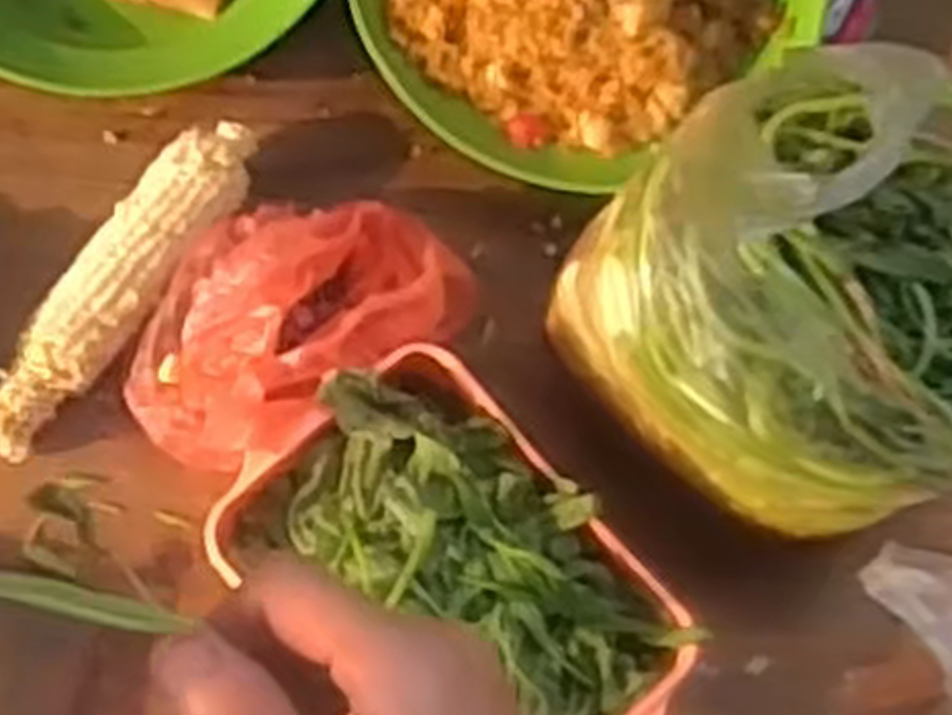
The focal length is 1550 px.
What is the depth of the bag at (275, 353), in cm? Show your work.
Edge pixels: (134, 420), (429, 228)
Real size ≈ 14.0 cm
Size in pixels = sqrt((429 - 134)^2 + (420 - 228)^2) = 352 px
Distance from the camera = focal length * real size / size in pixels = 1550 * 14.0 / 352 = 61.6 cm
